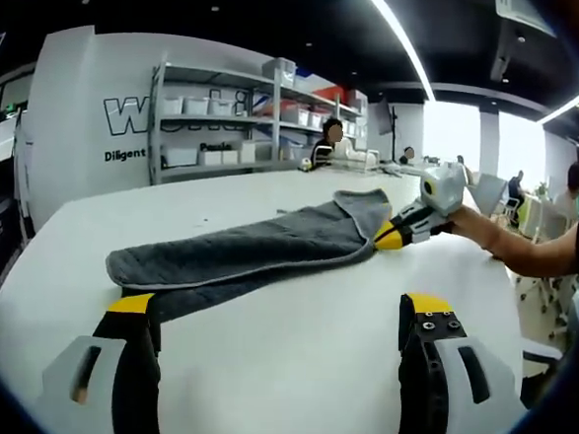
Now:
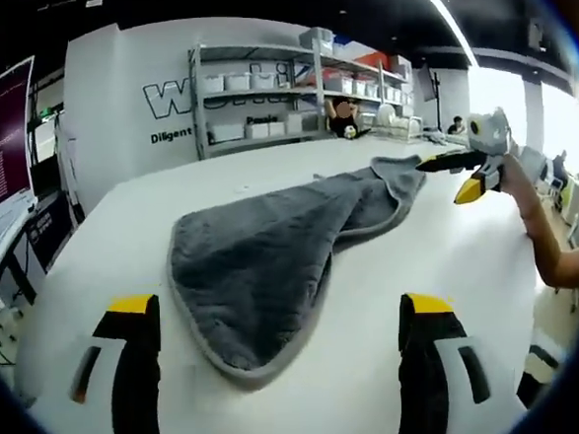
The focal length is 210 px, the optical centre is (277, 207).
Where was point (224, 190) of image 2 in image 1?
[181, 222]
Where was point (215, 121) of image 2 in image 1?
[170, 145]
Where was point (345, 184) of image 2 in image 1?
[311, 220]
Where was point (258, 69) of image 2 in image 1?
[218, 95]
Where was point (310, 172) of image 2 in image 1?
[272, 206]
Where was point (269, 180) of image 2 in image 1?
[230, 214]
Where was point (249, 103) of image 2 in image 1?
[204, 129]
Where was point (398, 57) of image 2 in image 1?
[356, 92]
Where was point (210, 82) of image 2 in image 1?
[170, 103]
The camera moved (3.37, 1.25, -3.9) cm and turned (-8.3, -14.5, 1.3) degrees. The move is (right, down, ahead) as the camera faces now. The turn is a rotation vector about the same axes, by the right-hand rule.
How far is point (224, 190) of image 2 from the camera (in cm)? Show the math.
Same point in image 1: (181, 222)
Lens distortion: too large to triangulate
Depth by eye ≈ 49.5 cm
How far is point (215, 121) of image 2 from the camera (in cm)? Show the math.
Same point in image 1: (170, 145)
Lens distortion: too large to triangulate
Depth by eye ≈ 246.6 cm
